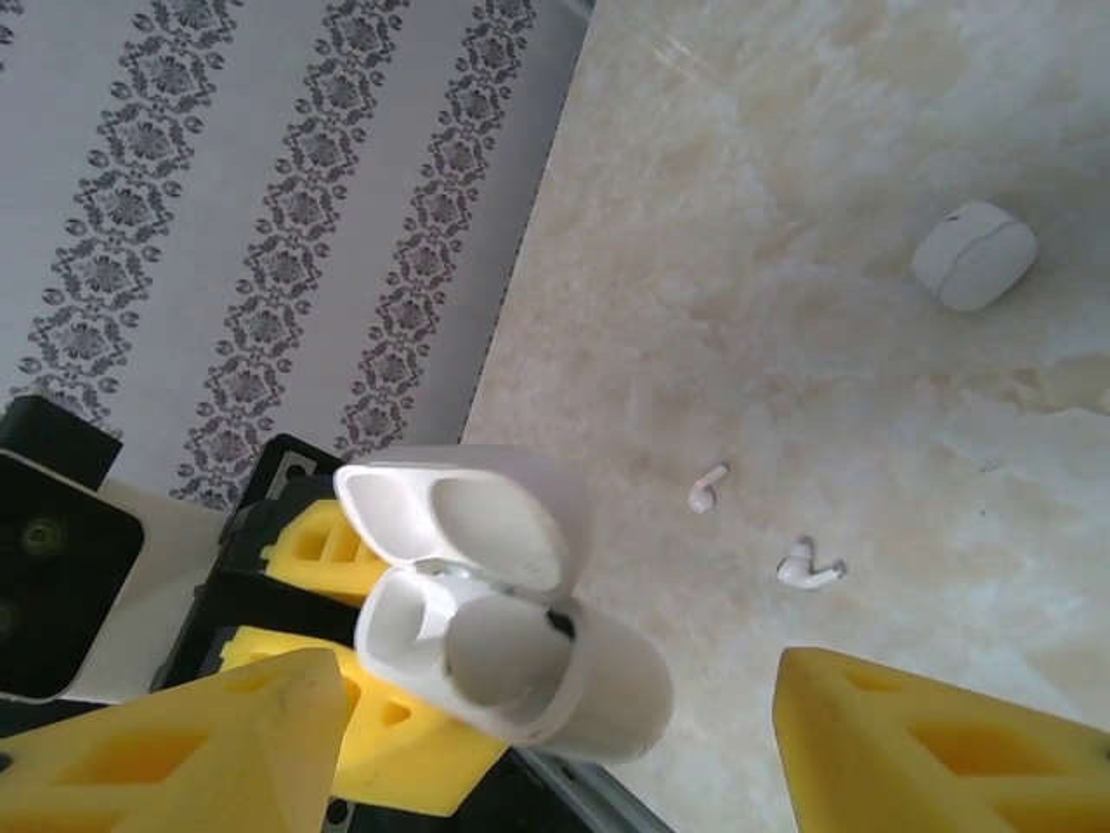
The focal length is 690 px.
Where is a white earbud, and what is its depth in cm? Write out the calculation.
Position in the image: (795, 571)
Opposite edges: (788, 554), (829, 583)
Size in pixels = √((829 - 788)² + (583 - 554)²) = 50 px
Real size ≈ 2.6 cm
Depth = focal length · real size / size in pixels = 690 · 2.6 / 50 = 35.9 cm
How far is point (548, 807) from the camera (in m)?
0.459
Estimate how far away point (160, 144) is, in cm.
58.3
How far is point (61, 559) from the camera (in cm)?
13.9
